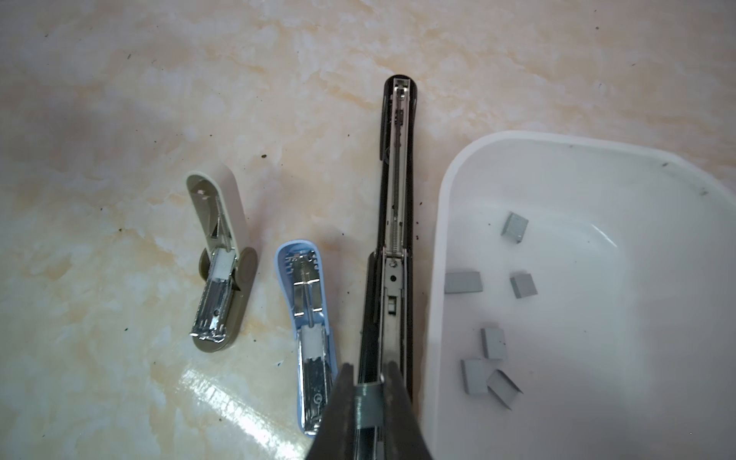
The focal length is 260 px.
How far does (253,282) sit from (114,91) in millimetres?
226

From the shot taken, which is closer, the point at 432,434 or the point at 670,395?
the point at 432,434

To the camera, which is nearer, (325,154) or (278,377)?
(278,377)

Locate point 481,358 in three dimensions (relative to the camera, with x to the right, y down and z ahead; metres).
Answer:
(0.076, 0.079, 0.170)

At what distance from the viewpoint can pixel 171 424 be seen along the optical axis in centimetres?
15.9

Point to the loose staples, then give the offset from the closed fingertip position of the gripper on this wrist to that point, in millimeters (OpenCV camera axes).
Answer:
(462, 282), offset (70, -16, 89)

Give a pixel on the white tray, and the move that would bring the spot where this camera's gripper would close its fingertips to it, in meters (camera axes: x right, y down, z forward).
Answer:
(439, 238), offset (0.037, -0.047, 0.032)

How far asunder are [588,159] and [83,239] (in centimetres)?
35.2

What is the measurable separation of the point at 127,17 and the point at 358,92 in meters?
0.260

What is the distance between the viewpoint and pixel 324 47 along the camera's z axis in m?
0.258

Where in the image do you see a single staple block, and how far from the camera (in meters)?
[367, 407], 0.094 meters

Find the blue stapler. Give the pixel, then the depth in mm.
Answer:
(307, 319), 160 mm

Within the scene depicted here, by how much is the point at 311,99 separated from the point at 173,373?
226 mm

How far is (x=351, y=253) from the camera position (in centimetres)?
19.3

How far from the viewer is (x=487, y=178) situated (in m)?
0.176

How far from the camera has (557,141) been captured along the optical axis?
0.147m

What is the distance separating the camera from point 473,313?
17.8 cm

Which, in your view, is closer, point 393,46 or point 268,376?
point 268,376

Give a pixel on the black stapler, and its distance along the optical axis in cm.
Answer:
[395,200], 17.6 cm

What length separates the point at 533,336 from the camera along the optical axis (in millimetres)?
173

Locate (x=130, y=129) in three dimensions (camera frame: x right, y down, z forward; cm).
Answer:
(-20.8, -8.4, 22.7)

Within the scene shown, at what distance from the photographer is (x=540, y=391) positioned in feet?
0.537

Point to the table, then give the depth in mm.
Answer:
[119,100], 236 mm
